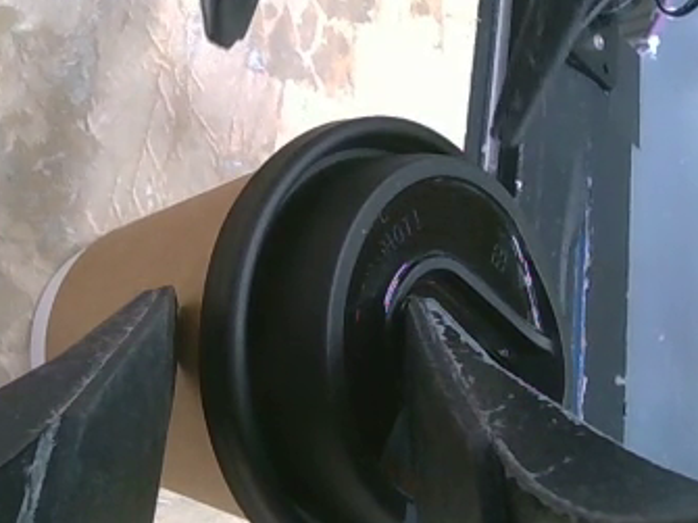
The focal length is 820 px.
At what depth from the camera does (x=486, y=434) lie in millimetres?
88

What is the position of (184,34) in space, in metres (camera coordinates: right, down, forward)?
(-0.052, -0.072, 0.250)

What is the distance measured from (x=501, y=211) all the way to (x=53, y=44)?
13.1cm

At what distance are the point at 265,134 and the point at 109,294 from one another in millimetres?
113

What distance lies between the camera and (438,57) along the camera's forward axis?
1.172 feet

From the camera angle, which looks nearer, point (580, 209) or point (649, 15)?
point (580, 209)

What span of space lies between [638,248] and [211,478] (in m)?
0.385

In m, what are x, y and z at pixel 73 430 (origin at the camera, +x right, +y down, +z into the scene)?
(-0.030, 0.018, 0.089)

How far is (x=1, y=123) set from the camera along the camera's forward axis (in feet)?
0.667

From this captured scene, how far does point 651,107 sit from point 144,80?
1.250ft

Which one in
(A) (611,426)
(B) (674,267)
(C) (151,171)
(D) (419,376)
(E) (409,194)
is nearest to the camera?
(D) (419,376)

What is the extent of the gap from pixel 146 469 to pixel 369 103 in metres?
0.217

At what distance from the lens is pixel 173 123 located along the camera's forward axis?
245 millimetres

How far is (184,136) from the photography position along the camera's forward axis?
24.7cm

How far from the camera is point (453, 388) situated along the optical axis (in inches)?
4.02

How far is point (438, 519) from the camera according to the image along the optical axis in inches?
4.26

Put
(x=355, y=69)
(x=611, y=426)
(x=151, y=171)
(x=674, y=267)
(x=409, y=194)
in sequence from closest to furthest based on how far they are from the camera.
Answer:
(x=409, y=194), (x=151, y=171), (x=355, y=69), (x=611, y=426), (x=674, y=267)

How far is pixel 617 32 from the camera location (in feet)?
1.559

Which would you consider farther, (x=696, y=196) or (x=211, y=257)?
(x=696, y=196)

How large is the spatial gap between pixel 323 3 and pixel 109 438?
9.19 inches

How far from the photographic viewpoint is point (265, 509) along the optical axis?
13.4 cm

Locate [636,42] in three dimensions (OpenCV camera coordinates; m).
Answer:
(0.183, -0.139, 0.509)

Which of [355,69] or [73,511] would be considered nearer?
[73,511]
